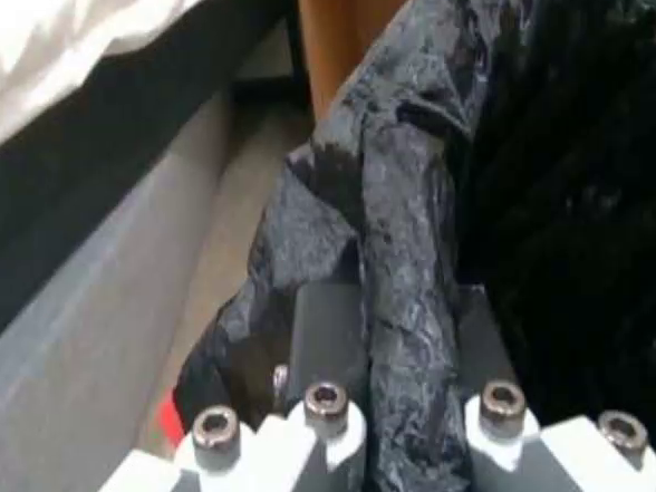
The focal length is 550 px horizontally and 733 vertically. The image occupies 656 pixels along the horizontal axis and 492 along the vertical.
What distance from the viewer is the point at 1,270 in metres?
0.446

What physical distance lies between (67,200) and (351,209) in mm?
464

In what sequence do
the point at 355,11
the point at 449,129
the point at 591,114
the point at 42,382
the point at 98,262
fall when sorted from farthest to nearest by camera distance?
the point at 355,11, the point at 98,262, the point at 42,382, the point at 591,114, the point at 449,129

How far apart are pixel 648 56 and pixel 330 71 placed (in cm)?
84.5

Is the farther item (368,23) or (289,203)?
(368,23)

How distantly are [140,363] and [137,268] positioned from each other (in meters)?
0.080

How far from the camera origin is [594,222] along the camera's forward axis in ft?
0.586

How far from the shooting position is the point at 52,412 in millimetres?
461

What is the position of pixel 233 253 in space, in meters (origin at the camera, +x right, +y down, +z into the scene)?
(-0.148, 0.009, 0.860)

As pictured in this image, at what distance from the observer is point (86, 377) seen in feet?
1.663

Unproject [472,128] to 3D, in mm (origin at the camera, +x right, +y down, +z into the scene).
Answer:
(33, -20, 125)

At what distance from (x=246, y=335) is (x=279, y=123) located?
1106 millimetres

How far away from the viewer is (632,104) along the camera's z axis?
16.5 cm

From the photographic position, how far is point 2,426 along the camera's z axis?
0.413 metres

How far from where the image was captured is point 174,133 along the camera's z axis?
2.325 ft

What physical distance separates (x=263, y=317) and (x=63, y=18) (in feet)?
1.282

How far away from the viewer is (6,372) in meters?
0.432

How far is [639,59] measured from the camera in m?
0.159

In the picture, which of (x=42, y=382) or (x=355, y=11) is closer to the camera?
(x=42, y=382)

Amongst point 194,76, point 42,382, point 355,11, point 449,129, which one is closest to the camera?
point 449,129

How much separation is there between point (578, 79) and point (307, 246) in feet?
0.294

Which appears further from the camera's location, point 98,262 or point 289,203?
point 98,262

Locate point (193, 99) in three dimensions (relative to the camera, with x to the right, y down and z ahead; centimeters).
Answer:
(-18.3, -14.9, 74.8)
